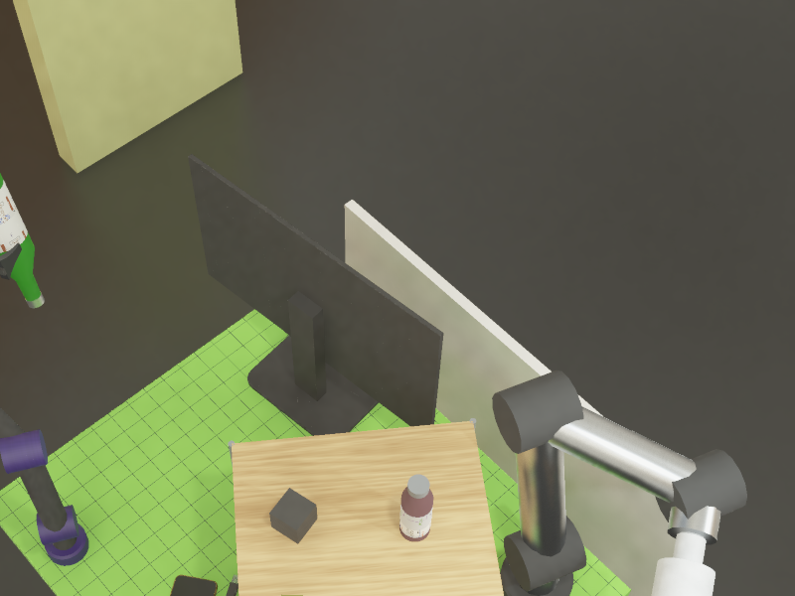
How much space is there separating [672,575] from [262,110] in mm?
2459

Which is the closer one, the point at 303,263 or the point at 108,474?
the point at 303,263

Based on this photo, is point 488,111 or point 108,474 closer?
point 108,474

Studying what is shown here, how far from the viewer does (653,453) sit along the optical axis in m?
1.742

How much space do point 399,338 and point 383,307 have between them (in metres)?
0.061

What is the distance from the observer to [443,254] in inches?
138.20

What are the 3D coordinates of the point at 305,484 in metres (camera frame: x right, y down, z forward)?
(-0.136, 0.275, 1.813)

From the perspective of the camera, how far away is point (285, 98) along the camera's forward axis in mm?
3843

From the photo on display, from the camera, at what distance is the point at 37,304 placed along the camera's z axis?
2.182 metres

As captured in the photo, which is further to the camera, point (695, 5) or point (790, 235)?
point (695, 5)

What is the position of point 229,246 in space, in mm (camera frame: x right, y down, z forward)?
(-289, -88, 2106)

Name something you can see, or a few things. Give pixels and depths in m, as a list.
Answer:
- block (293, 516): 1.732 m
- monitor (316, 318): 2.009 m

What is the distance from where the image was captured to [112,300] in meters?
3.391

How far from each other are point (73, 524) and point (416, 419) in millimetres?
580

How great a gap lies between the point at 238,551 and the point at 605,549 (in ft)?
2.872

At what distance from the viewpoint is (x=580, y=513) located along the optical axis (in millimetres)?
2342

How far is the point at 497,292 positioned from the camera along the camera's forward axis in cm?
344.0

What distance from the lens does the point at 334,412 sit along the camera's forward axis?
220.6 cm
